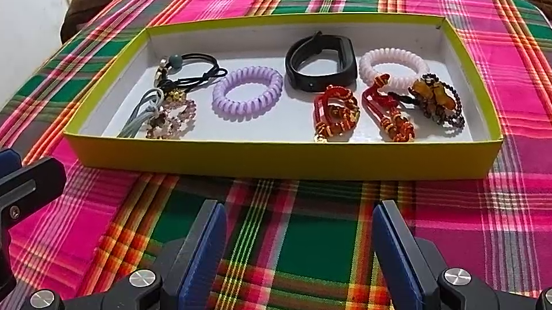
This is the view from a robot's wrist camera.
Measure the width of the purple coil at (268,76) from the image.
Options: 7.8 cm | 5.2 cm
5.2 cm
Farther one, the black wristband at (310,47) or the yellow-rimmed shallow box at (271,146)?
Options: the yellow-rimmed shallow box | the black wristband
the black wristband
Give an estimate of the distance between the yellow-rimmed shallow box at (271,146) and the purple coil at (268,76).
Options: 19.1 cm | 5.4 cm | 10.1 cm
10.1 cm
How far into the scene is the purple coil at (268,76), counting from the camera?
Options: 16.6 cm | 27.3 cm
27.3 cm
